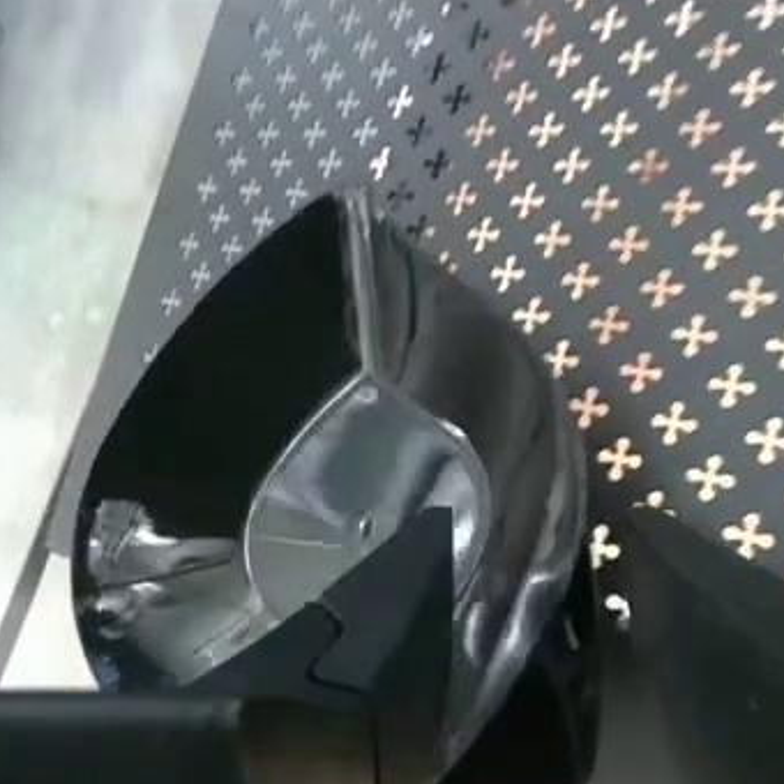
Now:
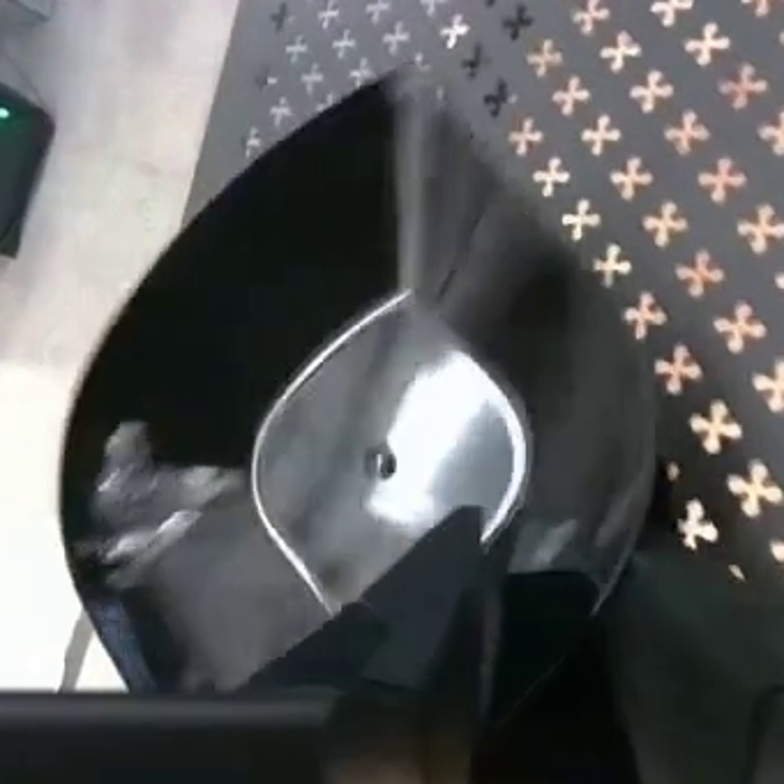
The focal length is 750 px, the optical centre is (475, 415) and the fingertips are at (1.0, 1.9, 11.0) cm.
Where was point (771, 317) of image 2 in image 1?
[667, 363]
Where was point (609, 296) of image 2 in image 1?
[531, 344]
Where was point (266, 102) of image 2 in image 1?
[223, 154]
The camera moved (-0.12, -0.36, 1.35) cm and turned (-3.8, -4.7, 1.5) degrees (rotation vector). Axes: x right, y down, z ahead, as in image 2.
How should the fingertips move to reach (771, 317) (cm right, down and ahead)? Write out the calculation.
In image 1: (667, 363)
Lens distortion: small
With the camera's turn undone = (667, 363) rotated by (3.8, 4.7, -1.5) degrees = (734, 305)
Shift in x = 734 - 771 = -37 px
Pixels from centre = 734 - 475 = 259 px
Depth = (focal length × move right - pixels from centre × move ahead) / shift = (750 × (-0.12) - 259 × 1.35) / (-37) = (-90 - 349.65) / (-37) = -439.65 / (-37) = 11.9 cm
Right of the camera = (x - centre x) × depth / focal length = (771 - 475) × 11.9 / 750 = 4.7 cm
Down from the camera = (y - centre y) × depth / focal length = (317 - 415) × 11.9 / 750 = -1.6 cm
From the fingertips = (right, down, depth) - fingertips = (4.7, -1.6, 11.9) - (1.0, 1.9, 11.0) = (3.7, -3.5, 0.9) cm
Between the fingers? no
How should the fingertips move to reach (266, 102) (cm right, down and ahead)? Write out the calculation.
In image 1: (223, 154)
Lens distortion: small, but there's too little parallax to triangulate reliably
Estimated depth ≈ 18.4 cm
Right of the camera = (x - centre x) × depth / focal length = (266 - 475) × 18.4 / 750 = -5.1 cm
Down from the camera = (y - centre y) × depth / focal length = (102 - 415) × 18.4 / 750 = -7.7 cm
From the fingertips = (right, down, depth) - fingertips = (-5.1, -7.7, 18.4) - (1.0, 1.9, 11.0) = (-6.1, -9.6, 7.4) cm
Between the fingers? no
